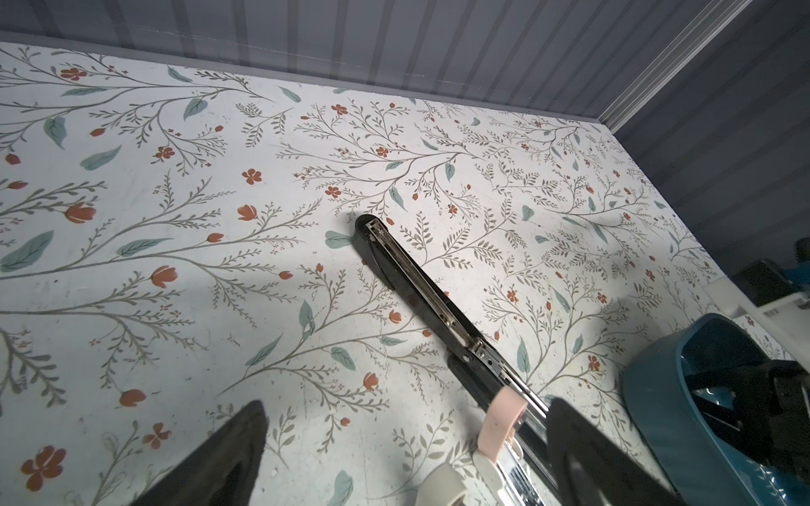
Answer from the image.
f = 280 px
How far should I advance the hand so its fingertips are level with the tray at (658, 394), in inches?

4.3 inches

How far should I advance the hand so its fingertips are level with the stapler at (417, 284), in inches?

5.6 inches

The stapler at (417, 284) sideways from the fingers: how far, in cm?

Right: 1.2 centimetres

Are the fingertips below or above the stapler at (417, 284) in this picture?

Below

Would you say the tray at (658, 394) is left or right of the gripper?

Right

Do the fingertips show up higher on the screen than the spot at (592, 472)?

Yes

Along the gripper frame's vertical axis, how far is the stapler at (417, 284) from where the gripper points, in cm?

Down: 4.2 centimetres

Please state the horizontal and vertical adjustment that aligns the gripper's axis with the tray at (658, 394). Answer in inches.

Right: 8.9 inches / down: 5.1 inches

